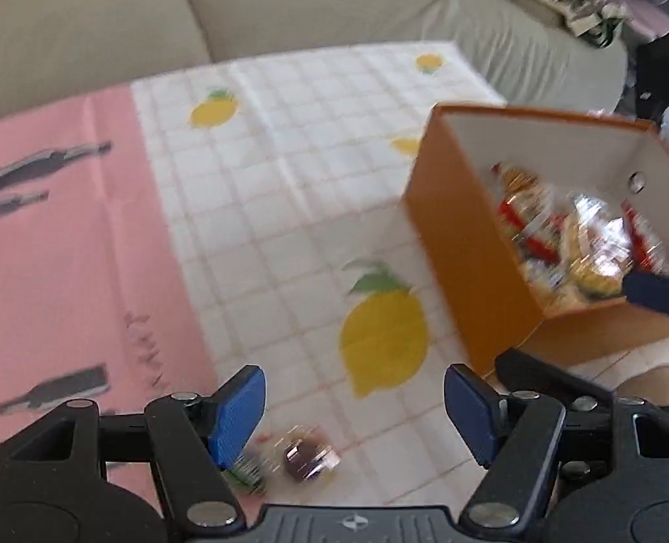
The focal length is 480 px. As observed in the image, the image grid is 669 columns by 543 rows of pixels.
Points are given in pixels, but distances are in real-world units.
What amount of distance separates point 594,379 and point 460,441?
0.152m

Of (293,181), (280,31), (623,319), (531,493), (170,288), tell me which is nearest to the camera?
(531,493)

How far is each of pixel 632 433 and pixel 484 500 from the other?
0.117 ft

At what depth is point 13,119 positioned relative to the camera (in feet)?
1.586

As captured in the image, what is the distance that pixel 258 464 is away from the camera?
1.016 ft

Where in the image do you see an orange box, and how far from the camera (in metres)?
[471,250], 0.357 metres

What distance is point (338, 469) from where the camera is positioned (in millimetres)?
315

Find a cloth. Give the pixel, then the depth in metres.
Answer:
(255, 192), 0.456 metres

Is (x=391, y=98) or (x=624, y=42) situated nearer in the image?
(x=391, y=98)

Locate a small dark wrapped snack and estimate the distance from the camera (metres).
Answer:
(303, 459), 0.309 metres

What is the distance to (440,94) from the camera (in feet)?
1.999

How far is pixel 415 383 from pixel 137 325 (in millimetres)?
223

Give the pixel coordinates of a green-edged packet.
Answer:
(246, 471)

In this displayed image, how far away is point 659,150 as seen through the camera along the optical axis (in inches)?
17.56

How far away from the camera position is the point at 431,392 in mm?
360

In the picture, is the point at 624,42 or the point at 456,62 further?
the point at 624,42

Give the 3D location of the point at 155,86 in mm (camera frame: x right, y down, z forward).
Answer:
(-226, -231, 543)

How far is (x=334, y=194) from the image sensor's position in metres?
0.468

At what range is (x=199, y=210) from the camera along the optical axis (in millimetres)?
434

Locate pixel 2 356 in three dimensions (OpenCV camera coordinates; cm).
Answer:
(-27.1, 7.0, 31.8)

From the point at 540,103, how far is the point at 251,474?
95.3 centimetres
